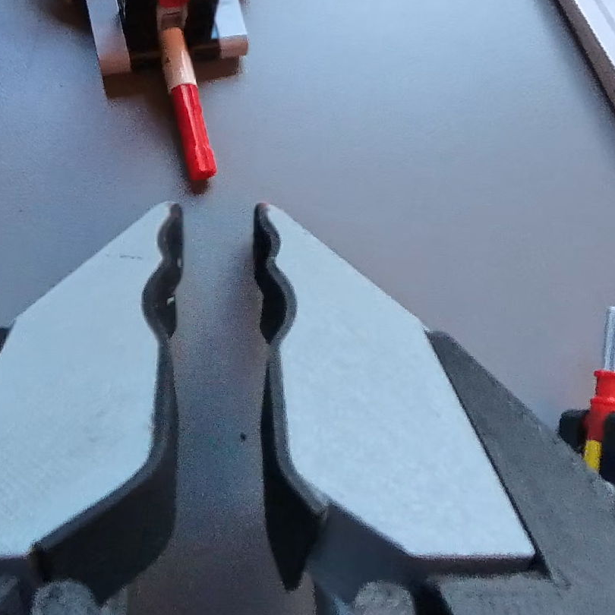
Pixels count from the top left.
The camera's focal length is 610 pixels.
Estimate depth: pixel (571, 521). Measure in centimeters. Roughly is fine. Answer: ~7cm.
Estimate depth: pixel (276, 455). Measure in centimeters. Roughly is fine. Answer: ~8cm.
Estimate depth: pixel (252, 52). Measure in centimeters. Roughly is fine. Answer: ~17cm.
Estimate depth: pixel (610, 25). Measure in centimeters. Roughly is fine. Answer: ~19cm.
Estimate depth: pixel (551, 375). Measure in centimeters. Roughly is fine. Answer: ~17cm.
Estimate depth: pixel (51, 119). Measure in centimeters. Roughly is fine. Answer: ~15cm.
